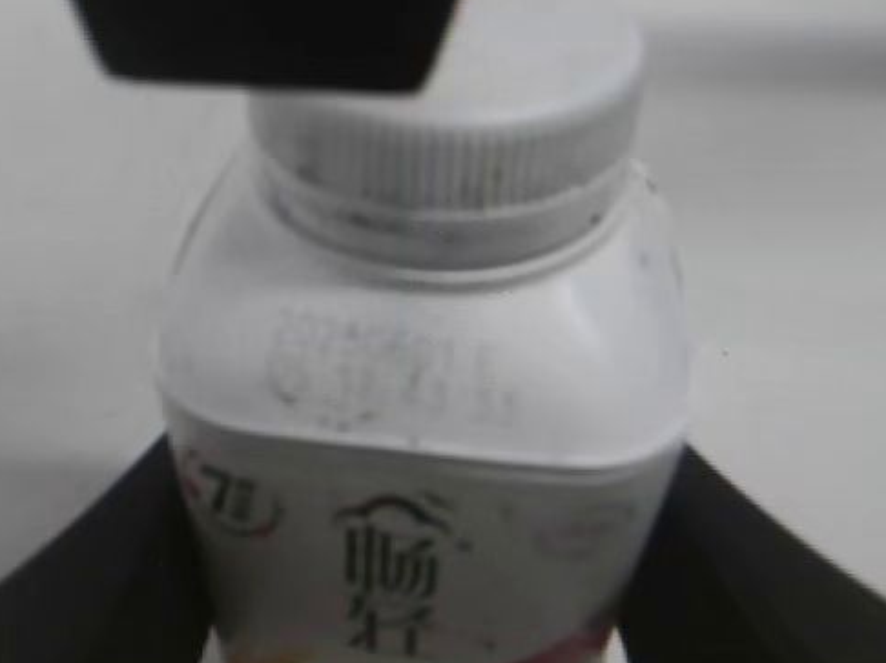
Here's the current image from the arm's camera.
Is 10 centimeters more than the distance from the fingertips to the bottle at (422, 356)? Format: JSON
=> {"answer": true}
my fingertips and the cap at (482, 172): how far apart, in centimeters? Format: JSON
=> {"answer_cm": 6.2}
